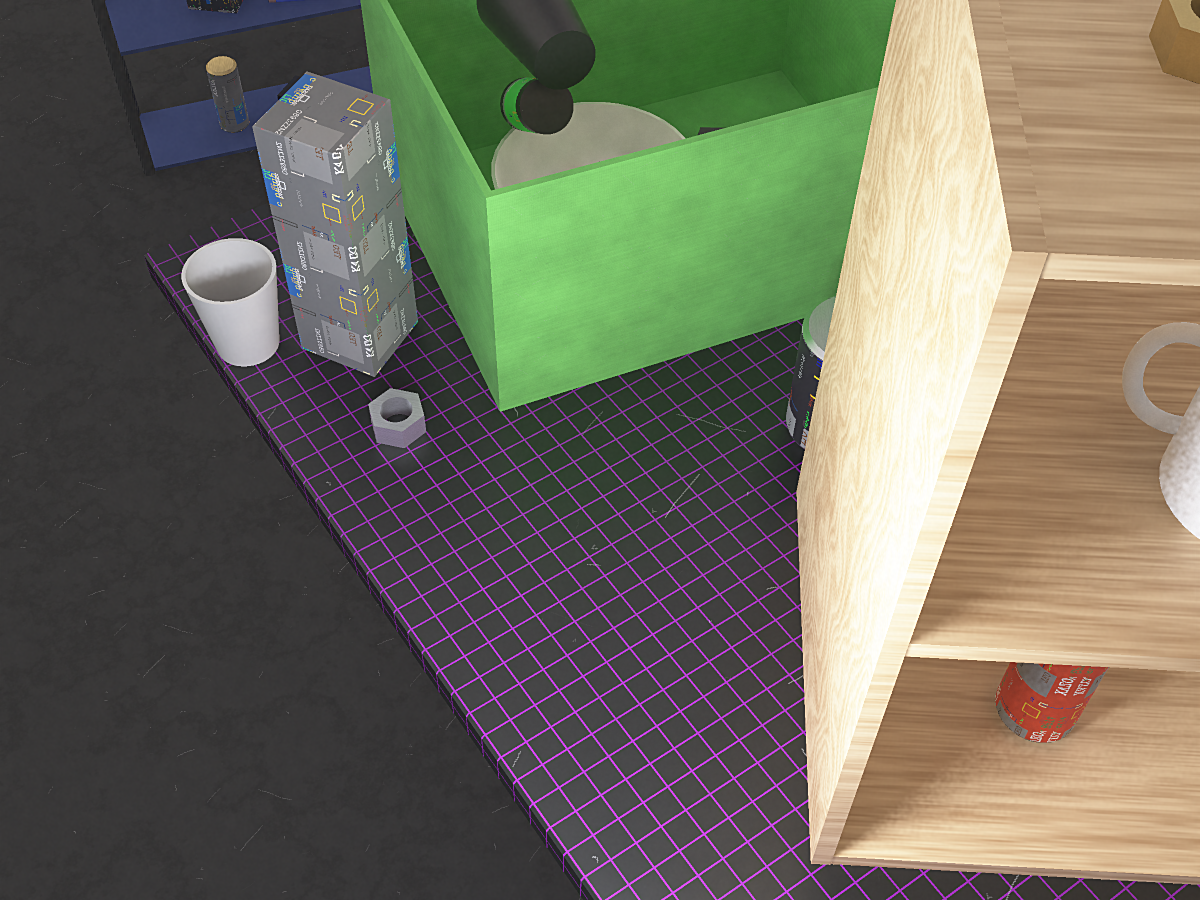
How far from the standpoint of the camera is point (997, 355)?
1.720 ft

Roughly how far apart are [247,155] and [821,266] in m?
1.706

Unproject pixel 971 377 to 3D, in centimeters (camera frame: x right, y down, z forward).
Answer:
(13.8, -2.7, 53.5)

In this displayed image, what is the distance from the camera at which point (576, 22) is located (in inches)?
42.54

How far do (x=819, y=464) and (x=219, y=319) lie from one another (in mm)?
467

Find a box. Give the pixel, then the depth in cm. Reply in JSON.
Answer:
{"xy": [339, 219], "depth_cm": 101.1}

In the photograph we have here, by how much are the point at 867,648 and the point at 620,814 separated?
25.9 centimetres

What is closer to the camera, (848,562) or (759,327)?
(848,562)

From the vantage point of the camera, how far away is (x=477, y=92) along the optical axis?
1.257 metres

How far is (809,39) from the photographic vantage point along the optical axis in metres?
1.308

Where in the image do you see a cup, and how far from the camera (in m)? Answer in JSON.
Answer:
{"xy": [542, 38], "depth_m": 1.070}

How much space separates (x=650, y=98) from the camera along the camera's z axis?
1342mm

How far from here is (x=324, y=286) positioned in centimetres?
107.9

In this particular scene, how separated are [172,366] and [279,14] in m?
0.636

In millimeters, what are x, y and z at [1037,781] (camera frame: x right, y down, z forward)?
(279, 212, 921)

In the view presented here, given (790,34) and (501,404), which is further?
(790,34)

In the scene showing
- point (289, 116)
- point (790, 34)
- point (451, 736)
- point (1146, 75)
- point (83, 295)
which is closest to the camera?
point (1146, 75)

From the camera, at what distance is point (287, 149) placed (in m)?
0.981

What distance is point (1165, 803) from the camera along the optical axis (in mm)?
913
